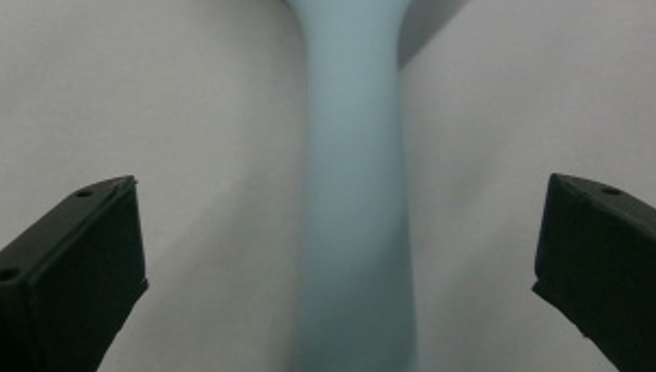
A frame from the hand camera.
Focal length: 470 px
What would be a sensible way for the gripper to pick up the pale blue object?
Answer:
Line it up between the two jaws and squeeze gently on both sides of its narrow, straight section.
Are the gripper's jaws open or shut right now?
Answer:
They are open.
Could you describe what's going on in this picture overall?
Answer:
A smooth, pale blue object, shaped like a handle that widens toward the top, runs up the middle of the view over a plain greyish surface. Two dark gripper jaws reach in from the left and right edges, and soft shadows fall across the scene.
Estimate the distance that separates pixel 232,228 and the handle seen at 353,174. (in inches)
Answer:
2.3 inches or so.
